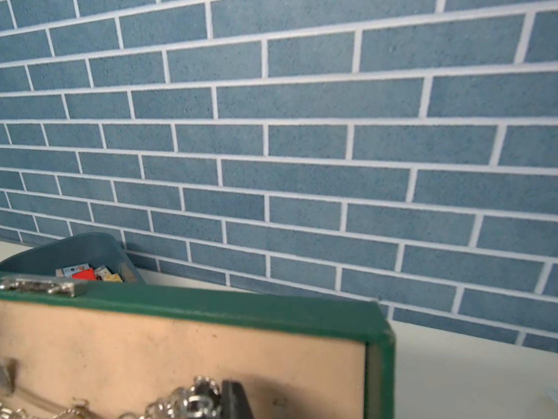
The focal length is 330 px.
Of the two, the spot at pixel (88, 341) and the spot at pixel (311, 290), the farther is the spot at pixel (311, 290).
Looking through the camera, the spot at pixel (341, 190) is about 0.400 m away.
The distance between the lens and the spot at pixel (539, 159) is 0.349 m.
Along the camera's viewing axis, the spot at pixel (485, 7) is 0.311 m out.
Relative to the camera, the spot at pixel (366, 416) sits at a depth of 0.109 m.
